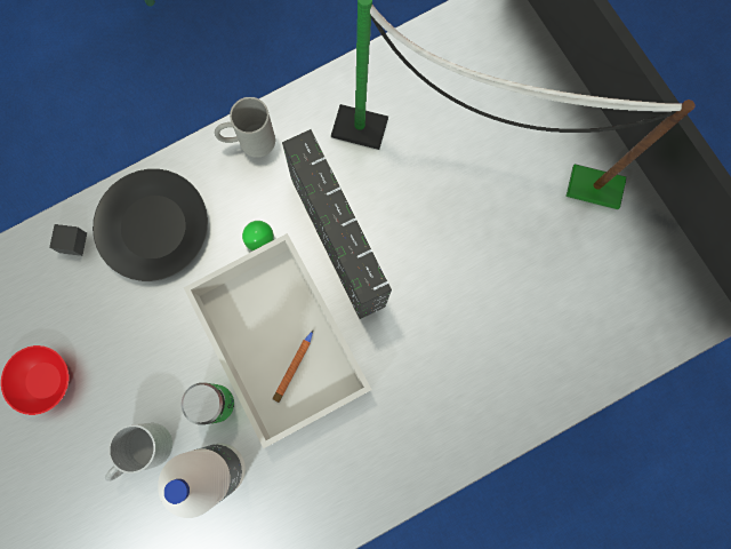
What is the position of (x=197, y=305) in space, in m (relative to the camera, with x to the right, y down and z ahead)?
(-0.285, 0.053, 1.142)

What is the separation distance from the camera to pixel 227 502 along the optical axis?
45.50 inches

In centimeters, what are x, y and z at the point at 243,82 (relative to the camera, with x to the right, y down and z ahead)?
(-35.7, -56.1, 199.1)

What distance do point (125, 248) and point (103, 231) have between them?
5.0 cm

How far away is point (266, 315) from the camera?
47.80 inches

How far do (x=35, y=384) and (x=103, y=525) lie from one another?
272mm

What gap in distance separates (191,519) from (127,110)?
1.28 m

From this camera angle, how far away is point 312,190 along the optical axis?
1.07 m

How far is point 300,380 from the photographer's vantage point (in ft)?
3.92

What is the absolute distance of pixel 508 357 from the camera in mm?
1215

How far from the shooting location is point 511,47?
1.32 meters

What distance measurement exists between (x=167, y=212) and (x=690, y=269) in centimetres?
94.5

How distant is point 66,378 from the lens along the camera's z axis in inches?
45.26

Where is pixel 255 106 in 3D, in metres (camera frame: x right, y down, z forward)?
(-0.196, -0.296, 1.204)

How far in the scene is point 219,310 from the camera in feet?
3.98

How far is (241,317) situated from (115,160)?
969 mm

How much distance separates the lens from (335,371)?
119.9 centimetres

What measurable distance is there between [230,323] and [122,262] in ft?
0.74
